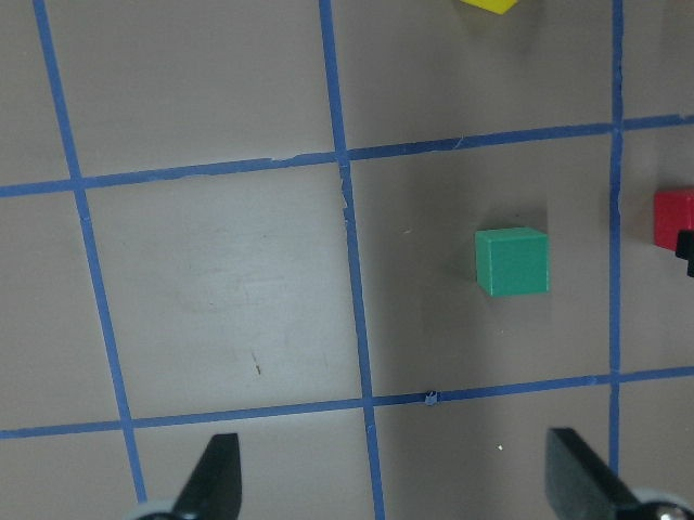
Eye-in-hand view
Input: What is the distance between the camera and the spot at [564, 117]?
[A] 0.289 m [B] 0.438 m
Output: B
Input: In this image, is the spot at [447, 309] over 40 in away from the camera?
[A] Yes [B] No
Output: B
